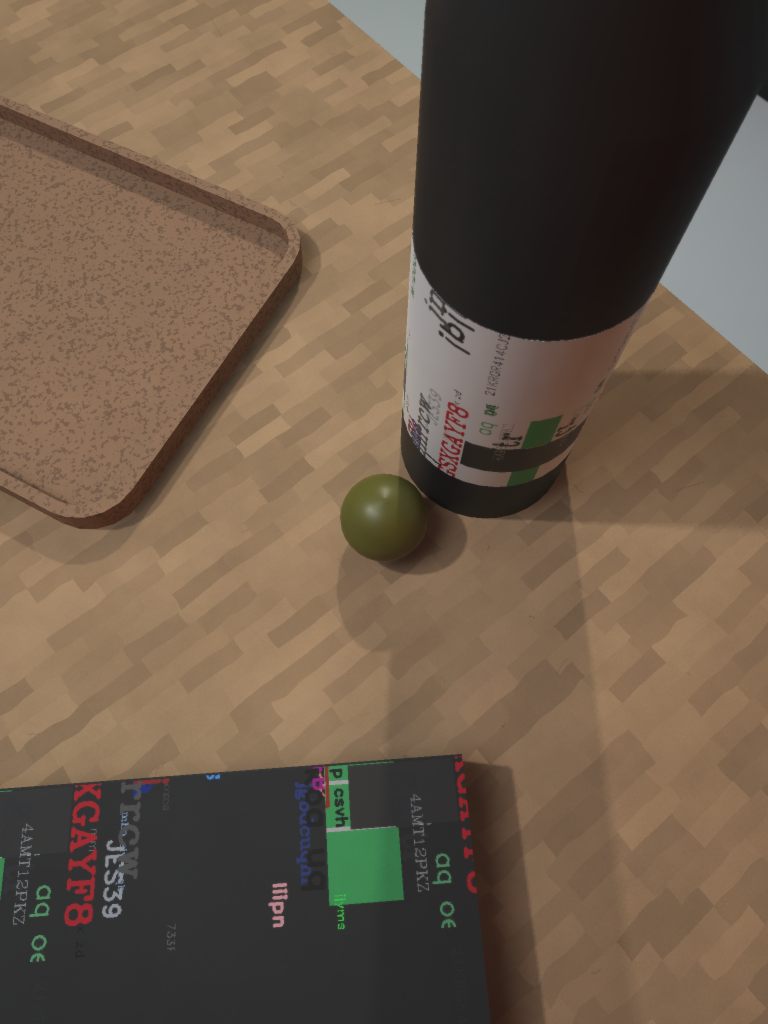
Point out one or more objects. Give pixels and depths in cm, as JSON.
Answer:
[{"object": "ball", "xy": [384, 517], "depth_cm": 34.1}]

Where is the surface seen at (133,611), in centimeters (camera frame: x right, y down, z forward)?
(-12.3, 4.9, 36.6)

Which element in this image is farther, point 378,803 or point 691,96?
point 378,803

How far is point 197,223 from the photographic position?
1.494ft

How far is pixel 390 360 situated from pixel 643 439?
5.75 inches

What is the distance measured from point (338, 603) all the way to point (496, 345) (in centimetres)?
16.7

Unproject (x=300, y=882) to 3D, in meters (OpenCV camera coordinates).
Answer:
(-0.032, 0.144, 0.289)

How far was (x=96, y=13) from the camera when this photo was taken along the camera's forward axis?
0.532 meters

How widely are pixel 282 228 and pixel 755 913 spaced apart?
42.2cm

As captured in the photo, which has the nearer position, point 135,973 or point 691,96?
point 691,96

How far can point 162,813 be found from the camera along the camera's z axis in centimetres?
29.9

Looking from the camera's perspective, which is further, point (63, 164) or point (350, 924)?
point (63, 164)

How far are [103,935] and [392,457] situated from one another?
0.249 meters

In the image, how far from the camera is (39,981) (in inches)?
10.88

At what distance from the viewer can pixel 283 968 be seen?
0.913ft

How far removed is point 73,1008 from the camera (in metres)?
0.273

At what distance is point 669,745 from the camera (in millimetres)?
343

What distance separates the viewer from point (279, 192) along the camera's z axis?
1.539 feet
